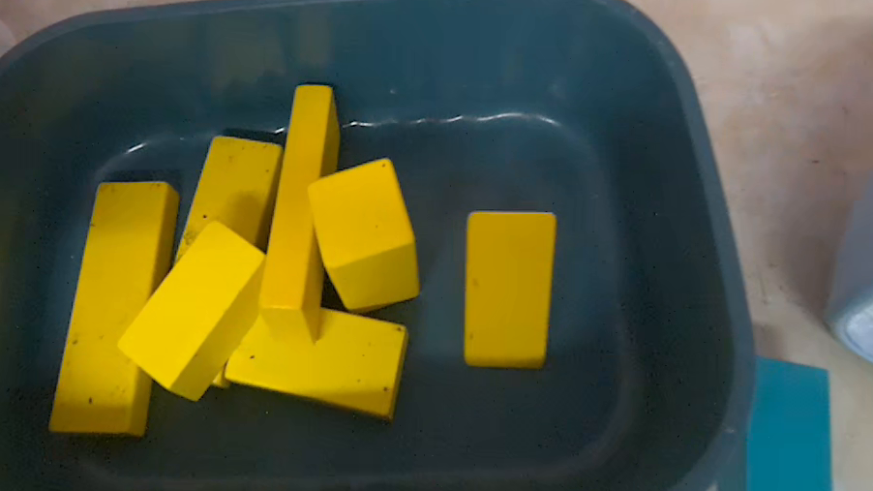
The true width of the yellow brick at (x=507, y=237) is 29 millimeters.
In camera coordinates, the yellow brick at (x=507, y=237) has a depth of 218 millimeters.
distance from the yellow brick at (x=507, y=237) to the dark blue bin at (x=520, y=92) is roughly 70 millimeters
